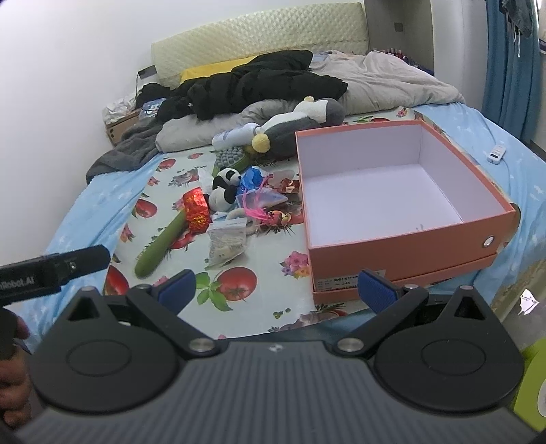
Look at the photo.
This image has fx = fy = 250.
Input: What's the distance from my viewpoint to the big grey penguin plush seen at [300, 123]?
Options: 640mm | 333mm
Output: 640mm
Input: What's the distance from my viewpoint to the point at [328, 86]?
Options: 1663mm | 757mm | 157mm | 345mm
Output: 757mm
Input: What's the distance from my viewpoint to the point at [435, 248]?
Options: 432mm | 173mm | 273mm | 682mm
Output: 273mm
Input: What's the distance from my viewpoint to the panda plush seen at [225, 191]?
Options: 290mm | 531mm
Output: 531mm
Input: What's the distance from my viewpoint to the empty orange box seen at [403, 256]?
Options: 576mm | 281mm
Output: 281mm
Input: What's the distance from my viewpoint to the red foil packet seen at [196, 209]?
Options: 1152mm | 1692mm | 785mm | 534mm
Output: 534mm
